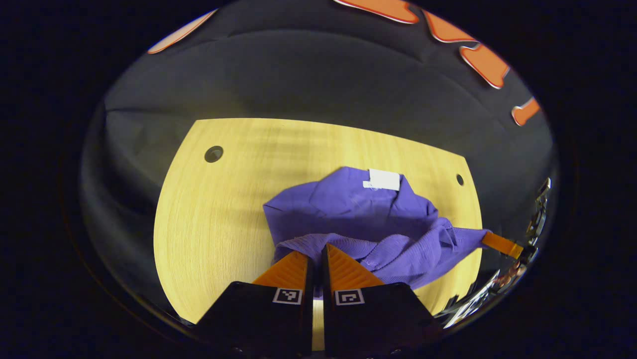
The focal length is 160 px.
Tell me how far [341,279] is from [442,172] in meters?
0.59

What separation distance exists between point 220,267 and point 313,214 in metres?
0.26

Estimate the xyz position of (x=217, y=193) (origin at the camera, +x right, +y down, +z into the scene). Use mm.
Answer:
(-247, 29, 333)

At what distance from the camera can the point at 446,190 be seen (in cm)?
42.9

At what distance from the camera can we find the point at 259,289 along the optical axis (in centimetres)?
6.3

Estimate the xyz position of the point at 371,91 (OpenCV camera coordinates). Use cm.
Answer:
(11.2, -21.8, 27.0)

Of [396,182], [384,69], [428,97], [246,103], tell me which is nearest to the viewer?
[384,69]

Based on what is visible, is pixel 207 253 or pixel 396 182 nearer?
pixel 207 253

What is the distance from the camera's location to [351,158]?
427 mm

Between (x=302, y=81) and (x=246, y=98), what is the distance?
0.16 meters

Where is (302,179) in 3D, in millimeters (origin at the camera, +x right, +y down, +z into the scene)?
(-39, -9, 381)

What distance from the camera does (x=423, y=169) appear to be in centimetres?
44.9

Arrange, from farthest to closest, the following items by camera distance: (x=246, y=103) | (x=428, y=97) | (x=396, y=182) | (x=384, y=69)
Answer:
(x=396, y=182), (x=246, y=103), (x=428, y=97), (x=384, y=69)

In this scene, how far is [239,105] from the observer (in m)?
0.34

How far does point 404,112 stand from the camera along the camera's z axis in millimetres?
313

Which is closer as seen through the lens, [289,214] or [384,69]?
[384,69]

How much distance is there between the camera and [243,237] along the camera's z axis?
298 millimetres

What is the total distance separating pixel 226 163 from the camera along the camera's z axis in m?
0.37

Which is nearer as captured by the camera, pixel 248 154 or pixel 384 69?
pixel 384 69

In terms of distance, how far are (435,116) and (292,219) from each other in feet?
1.48

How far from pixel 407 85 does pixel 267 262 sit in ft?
1.64

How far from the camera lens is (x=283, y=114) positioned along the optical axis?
0.39 m

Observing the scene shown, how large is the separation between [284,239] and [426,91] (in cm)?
46.4
